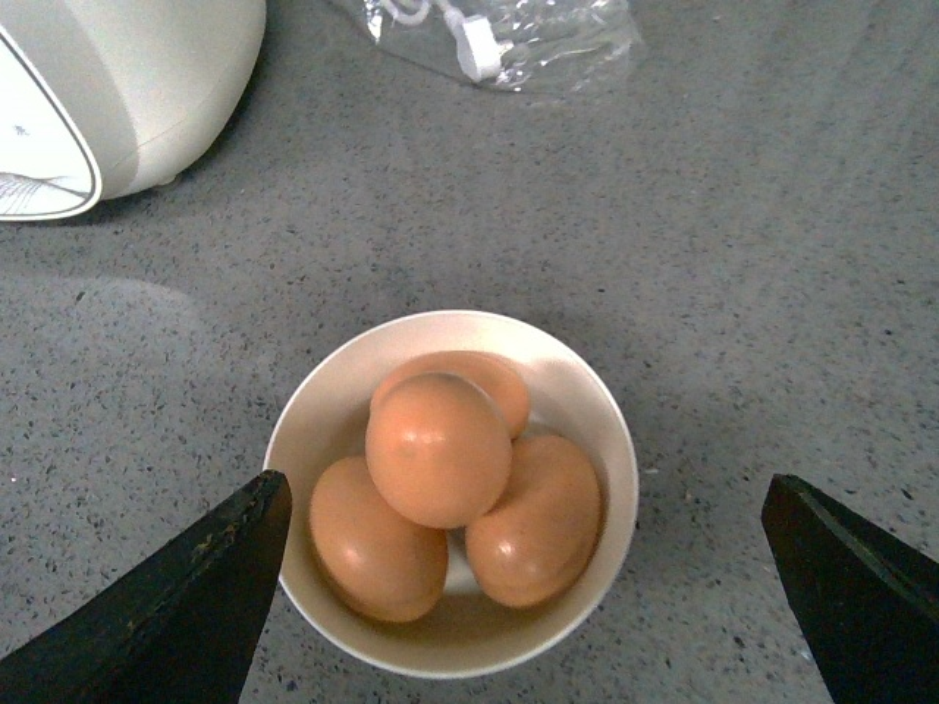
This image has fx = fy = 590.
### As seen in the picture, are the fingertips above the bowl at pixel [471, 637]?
Yes.

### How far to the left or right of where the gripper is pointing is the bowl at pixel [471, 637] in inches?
0.3 inches left.

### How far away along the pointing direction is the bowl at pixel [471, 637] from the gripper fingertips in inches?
Approx. 1.3 inches.

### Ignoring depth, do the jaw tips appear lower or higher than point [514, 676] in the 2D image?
Higher.

